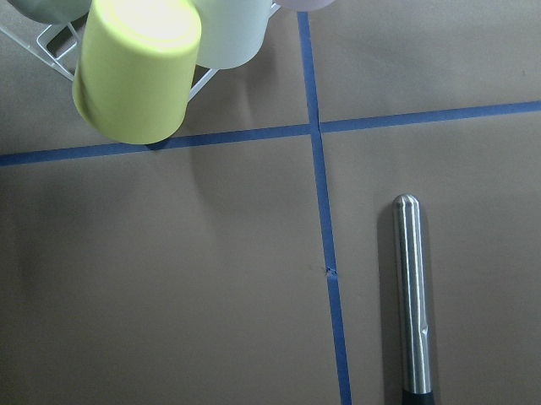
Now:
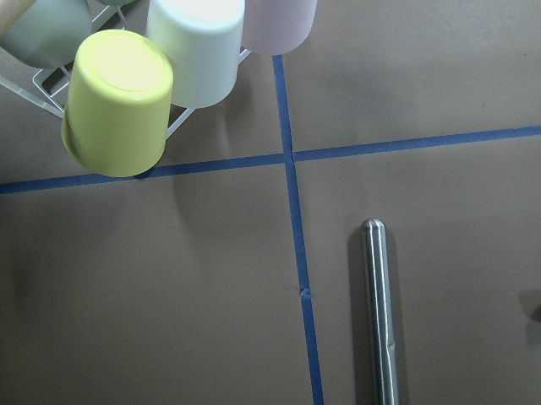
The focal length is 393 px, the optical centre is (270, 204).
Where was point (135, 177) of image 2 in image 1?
[150, 148]
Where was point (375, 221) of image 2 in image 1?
[409, 197]
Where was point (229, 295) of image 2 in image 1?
[251, 276]
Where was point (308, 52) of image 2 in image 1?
[336, 13]
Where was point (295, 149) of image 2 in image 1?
[322, 119]
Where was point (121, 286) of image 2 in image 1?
[135, 265]
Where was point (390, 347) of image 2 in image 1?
[423, 330]
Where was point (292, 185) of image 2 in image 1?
[319, 158]
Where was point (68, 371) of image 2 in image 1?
[80, 355]
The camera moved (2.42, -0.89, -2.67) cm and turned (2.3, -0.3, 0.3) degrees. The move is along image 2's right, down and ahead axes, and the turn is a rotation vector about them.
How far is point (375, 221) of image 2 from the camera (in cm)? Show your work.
Same point in image 1: (409, 197)
Lens distortion: small
Without the rotation = (409, 197) rotated by (-2.3, 0.3, -0.3) degrees = (411, 212)
Parallax in x = 411 - 375 = 36 px
Pixels from centre = 411 - 270 = 141 px
Depth = (focal length * move right - pixels from centre * move ahead) / parallax = (393 * 2.42 - 141 * (-2.67)) / 36 = (951.06 - (-376.47)) / 36 = 1327.53 / 36 = 36.9 cm
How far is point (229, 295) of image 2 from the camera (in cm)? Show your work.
Same point in image 1: (251, 276)
Lens distortion: small
Without the rotation = (251, 276) rotated by (-2.3, 0.3, -0.3) degrees = (253, 293)
Parallax in x = 253 - 229 = 24 px
Pixels from centre = 253 - 270 = -17 px
Depth = (focal length * move right - pixels from centre * move ahead) / parallax = (393 * 2.42 - (-17) * (-2.67)) / 24 = (951.06 - 45.39) / 24 = 905.67 / 24 = 37.7 cm
